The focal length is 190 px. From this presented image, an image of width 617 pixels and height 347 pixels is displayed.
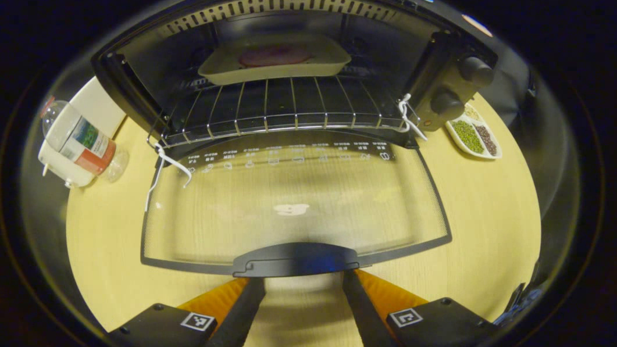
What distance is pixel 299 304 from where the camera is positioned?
126mm

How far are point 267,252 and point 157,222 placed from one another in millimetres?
148

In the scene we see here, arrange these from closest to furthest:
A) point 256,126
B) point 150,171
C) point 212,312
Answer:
point 212,312 → point 256,126 → point 150,171

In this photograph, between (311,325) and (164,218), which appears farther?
(164,218)

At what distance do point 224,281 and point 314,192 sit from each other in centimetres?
13.2

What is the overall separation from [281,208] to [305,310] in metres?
0.114

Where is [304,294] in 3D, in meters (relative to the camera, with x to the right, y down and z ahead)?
(-0.002, 0.120, 0.131)

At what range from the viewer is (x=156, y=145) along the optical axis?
129mm

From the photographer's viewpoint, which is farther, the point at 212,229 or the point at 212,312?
the point at 212,229

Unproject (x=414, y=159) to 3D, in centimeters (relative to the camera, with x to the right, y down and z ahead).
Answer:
(13.1, -2.2, 20.2)

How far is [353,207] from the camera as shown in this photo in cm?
17.2

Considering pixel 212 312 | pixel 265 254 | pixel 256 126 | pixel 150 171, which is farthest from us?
pixel 150 171

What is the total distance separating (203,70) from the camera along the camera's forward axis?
5.99 inches

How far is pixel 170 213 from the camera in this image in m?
0.157

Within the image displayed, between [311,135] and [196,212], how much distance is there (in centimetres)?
15.5

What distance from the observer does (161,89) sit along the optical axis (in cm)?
12.6

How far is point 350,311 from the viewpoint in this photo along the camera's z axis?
123 mm

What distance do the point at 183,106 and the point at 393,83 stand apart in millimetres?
236

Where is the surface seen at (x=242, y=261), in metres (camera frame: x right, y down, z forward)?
(-0.043, 0.064, 0.103)

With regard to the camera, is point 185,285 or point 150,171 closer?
point 185,285

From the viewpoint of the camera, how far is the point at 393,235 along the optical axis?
160mm

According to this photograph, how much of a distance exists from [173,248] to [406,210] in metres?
0.249

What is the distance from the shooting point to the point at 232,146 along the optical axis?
19.5 cm
